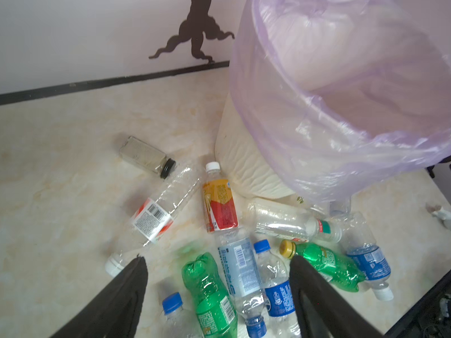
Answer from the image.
**For someone behind the camera facing the same way, is the bag located at [353, 103] on their right-hand side? Return JSON.**
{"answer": "yes"}

**To extend this photo's scene beyond the black lid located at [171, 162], continuing away from the gripper, should I add canvas on the right or left edge? Return JSON.**
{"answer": "left"}

